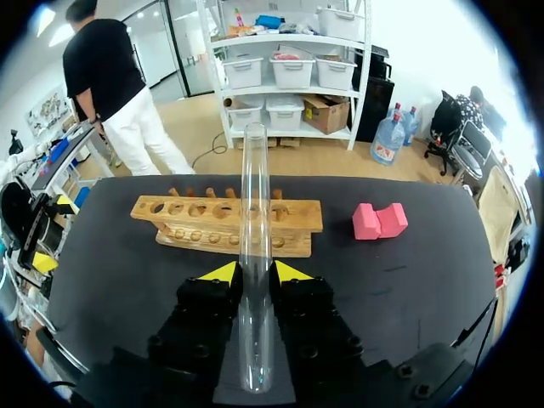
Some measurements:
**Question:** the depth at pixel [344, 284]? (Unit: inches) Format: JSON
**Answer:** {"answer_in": 8.0}

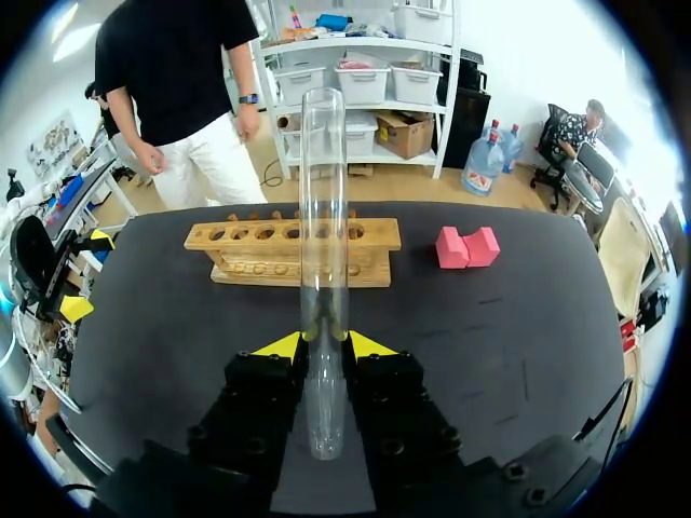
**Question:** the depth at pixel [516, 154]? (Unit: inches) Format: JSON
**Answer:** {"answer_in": 55.2}

